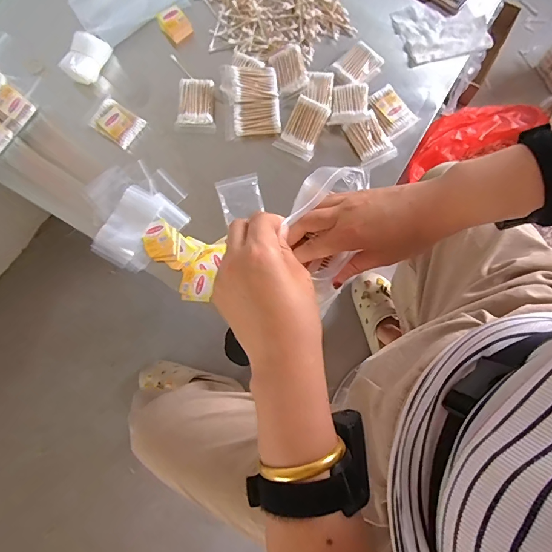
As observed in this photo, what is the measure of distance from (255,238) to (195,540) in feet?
3.081

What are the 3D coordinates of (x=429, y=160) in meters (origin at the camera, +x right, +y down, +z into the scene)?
(0.411, -0.309, 1.011)

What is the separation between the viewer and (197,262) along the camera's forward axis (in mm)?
575

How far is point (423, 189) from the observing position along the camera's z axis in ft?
1.040

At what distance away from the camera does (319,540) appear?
9.53 inches

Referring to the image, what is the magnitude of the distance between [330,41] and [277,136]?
0.674ft

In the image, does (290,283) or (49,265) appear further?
(49,265)

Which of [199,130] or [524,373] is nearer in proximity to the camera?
[524,373]

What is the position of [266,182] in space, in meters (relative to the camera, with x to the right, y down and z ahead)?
(-0.016, -0.156, 0.632)

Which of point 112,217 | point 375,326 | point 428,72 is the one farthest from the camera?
point 375,326

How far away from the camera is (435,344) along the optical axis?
0.436 meters

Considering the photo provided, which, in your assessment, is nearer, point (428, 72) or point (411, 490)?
point (411, 490)

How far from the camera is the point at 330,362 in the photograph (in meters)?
0.979

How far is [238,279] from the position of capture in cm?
27.1

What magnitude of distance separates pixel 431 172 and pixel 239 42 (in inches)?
16.04

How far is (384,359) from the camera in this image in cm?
46.4

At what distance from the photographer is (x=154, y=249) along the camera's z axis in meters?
0.572

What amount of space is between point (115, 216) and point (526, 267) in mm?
579

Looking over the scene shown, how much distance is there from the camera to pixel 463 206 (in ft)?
0.986

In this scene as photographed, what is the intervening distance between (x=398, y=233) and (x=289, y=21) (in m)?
0.528

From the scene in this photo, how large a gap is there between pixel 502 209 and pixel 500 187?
1.7 centimetres

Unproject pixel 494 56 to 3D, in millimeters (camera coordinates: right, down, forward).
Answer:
(656, -657, 1132)

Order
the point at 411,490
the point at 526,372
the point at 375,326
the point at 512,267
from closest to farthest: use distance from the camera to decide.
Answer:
1. the point at 526,372
2. the point at 411,490
3. the point at 512,267
4. the point at 375,326
